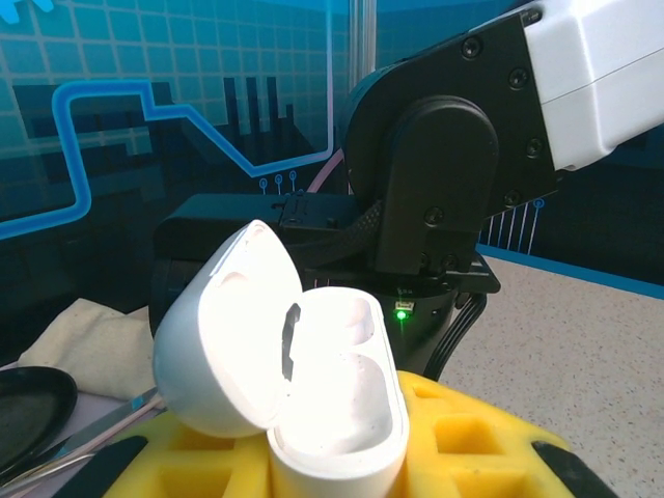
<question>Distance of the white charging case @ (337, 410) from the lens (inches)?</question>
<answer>2.5 in.</answer>
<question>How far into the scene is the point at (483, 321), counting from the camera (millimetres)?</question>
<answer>521 mm.</answer>
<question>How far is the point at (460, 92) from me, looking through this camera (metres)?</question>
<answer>0.121 m.</answer>
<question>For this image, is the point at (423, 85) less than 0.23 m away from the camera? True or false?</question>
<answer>True.</answer>
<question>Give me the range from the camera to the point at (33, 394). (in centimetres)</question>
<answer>38.5 cm.</answer>
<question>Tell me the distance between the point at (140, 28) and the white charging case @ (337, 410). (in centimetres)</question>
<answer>56.8 cm.</answer>
